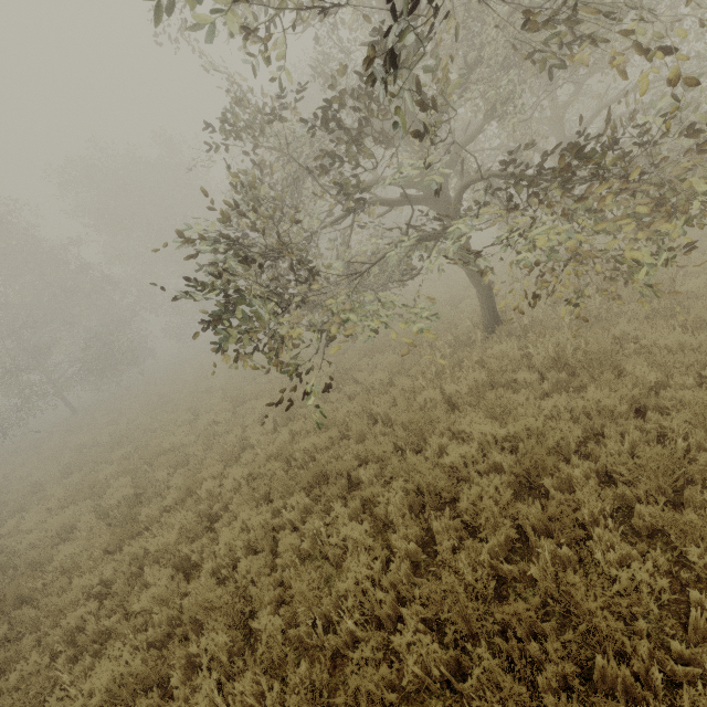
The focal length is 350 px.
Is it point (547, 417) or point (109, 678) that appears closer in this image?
point (109, 678)

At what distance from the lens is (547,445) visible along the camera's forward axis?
5109 millimetres

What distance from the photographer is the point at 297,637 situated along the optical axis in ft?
14.1

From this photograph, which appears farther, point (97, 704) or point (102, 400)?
point (102, 400)

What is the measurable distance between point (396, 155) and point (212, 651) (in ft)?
24.5

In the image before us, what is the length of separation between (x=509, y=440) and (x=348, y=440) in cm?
360

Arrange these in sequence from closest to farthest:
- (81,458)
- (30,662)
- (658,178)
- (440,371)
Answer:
(658,178)
(30,662)
(440,371)
(81,458)

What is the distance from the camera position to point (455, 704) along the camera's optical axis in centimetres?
315

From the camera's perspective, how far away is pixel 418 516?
5.36 metres

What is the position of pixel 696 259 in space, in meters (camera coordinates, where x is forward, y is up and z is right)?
(9.01, 2.41, 8.74)

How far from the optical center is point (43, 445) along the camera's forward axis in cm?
2152

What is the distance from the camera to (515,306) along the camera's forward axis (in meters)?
5.50

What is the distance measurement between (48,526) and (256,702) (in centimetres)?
945

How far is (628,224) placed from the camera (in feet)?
15.0

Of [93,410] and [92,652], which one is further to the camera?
[93,410]

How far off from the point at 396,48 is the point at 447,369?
6.00 meters

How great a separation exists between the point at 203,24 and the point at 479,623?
5680 millimetres

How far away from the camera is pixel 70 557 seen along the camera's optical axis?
7.78 metres

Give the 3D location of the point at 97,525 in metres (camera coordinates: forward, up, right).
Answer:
(8.56, -4.16, -6.19)

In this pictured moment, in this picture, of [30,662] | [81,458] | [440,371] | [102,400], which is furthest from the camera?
[102,400]

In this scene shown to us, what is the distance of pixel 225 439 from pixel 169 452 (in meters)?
2.70

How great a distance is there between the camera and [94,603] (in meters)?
5.77

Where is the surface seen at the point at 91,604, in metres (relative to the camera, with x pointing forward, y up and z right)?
(5.74, -4.08, -4.26)
